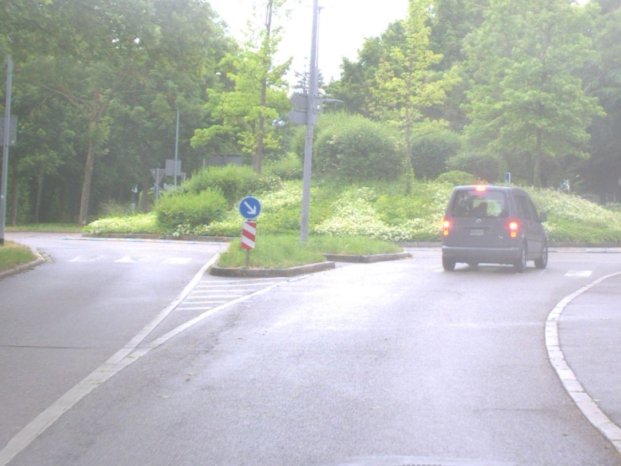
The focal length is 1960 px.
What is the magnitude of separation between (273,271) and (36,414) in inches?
875

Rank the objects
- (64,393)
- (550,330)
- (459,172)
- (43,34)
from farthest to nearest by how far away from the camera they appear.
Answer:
1. (459,172)
2. (43,34)
3. (550,330)
4. (64,393)

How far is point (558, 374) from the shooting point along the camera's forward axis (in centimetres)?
1876

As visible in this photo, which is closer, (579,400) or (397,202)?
(579,400)

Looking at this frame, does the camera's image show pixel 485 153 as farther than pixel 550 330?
Yes

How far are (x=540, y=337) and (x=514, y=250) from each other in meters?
16.8

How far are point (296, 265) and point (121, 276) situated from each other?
3.35 m

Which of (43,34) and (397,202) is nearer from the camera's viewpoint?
(43,34)

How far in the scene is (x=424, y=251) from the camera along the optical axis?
48.0 m

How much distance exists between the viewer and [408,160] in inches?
2478

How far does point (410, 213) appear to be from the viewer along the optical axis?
59116 millimetres

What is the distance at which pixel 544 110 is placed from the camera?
6431 cm

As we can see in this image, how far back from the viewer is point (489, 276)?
1577 inches

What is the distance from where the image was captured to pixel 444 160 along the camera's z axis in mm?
66799

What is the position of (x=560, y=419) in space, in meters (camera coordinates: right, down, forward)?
(1.85, 1.37, 14.45)

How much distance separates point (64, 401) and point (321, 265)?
21.6 meters

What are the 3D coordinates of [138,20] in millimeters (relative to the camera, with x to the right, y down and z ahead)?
(-3021, -3707, 34514)

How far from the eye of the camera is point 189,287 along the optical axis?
33.6m

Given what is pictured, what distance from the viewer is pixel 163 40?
34.7 m

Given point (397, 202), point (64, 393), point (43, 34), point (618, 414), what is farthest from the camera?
point (397, 202)

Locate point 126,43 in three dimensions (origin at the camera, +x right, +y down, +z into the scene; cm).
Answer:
(-372, -378, 3953)

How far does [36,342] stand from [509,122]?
49.7m

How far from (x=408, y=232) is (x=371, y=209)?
2.67 metres
